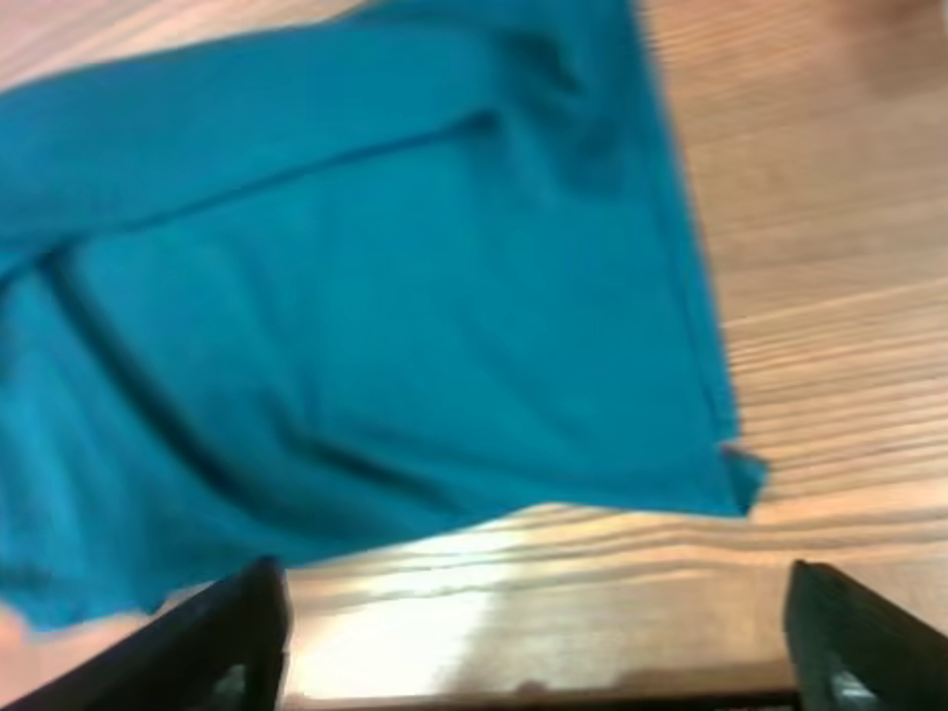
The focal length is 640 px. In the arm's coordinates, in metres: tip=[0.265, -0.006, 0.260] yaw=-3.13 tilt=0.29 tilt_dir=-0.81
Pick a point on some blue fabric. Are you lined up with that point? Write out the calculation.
Blue fabric: pixel (322, 332)
Going straight down, the gripper lands at: (652, 314)
Error right in the image ≈ -0.207 m
Error up in the image ≈ -0.022 m
Image right, in the arm's axes = (cos(yaw), sin(yaw)) = (cos(-3.13), sin(-3.13)) = (-1.000, -0.012)
Image up, in the arm's axes = (-sin(yaw), cos(yaw)) = (0.012, -1.000)
Move = error right * image right + error up * image up = -0.207 * (-1.000, -0.012) + (-0.022) * (0.012, -1.000) = (0.207, 0.024) m
Target = tip + move = (0.265, -0.006) + (0.207, 0.024) = (0.472, 0.018) m
Length of the move = sqrt(0.207^2 + 0.024^2) = 0.208 m
Lined up (within 0.02 m)? 0.208 >= 0.02, so no
